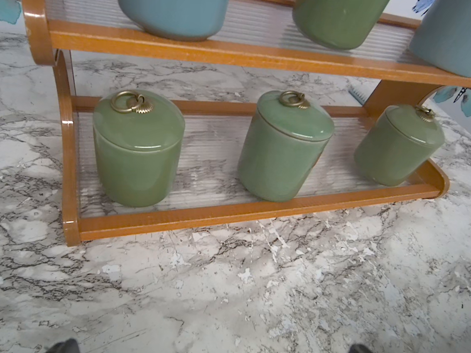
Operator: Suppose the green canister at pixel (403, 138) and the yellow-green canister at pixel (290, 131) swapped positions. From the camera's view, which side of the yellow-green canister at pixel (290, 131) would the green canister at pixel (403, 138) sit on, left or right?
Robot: left
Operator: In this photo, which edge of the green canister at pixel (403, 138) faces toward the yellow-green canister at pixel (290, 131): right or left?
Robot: left
